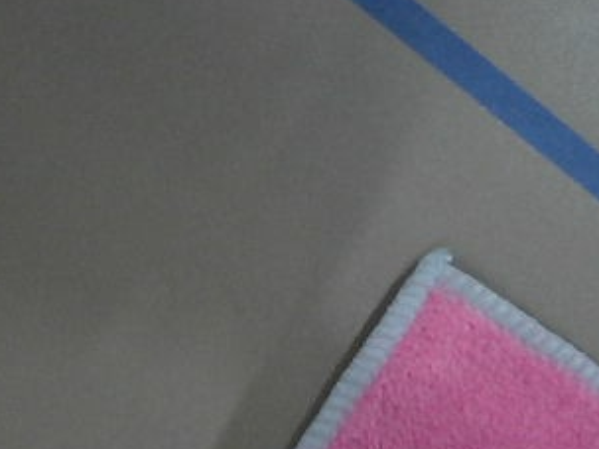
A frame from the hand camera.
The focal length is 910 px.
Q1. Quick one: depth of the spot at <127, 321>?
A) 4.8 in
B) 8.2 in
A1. B

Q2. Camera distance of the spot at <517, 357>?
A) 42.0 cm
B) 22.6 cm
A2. B

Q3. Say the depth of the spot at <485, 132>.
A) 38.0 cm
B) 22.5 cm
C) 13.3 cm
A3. B

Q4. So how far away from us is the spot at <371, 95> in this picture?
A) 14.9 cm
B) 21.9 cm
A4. B

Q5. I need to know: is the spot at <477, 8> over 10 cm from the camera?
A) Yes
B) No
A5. A

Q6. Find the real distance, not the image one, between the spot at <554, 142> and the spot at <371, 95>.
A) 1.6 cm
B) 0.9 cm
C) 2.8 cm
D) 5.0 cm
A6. D

